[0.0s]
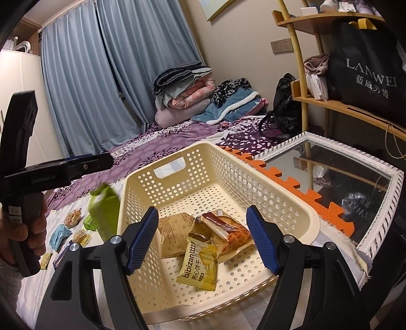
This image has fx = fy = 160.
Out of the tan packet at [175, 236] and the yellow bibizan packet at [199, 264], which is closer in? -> The yellow bibizan packet
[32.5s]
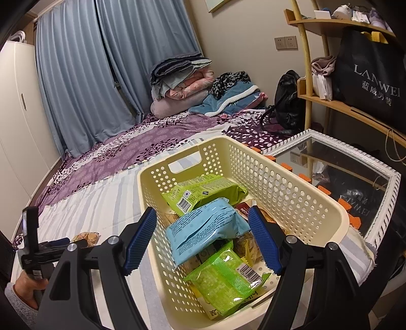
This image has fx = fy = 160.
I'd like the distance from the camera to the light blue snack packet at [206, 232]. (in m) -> Approximately 0.163 m
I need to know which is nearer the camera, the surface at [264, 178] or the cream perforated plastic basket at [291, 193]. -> The cream perforated plastic basket at [291, 193]
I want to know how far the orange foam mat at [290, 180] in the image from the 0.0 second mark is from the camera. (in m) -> Approximately 0.299 m
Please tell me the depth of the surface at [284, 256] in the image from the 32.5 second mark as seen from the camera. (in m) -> Approximately 0.062 m
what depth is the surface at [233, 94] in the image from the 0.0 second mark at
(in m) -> Approximately 1.132 m
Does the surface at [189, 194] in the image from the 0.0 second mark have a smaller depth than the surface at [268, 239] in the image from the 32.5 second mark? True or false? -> False
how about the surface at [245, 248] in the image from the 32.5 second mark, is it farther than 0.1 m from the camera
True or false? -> True
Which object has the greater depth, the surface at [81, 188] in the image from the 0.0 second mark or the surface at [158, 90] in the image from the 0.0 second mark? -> The surface at [158, 90] in the image from the 0.0 second mark
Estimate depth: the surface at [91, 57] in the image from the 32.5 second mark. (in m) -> Approximately 0.948 m
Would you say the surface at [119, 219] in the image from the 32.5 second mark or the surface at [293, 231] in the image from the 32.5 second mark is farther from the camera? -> The surface at [119, 219] in the image from the 32.5 second mark
